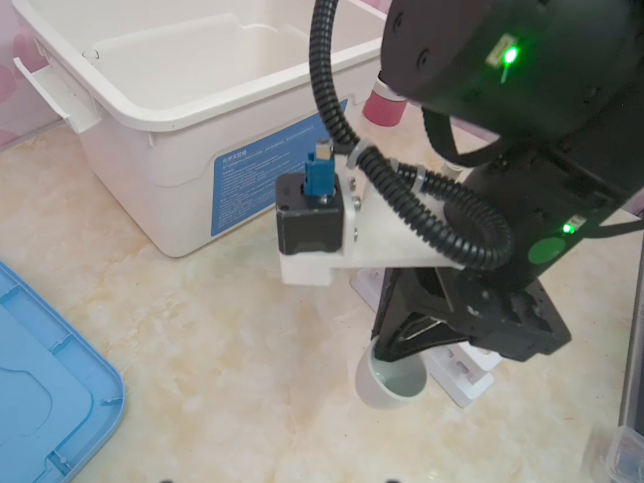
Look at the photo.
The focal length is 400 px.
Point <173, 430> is 0.00 m above the work surface.
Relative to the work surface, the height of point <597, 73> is 0.28 m.
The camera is 0.33 m above the work surface.
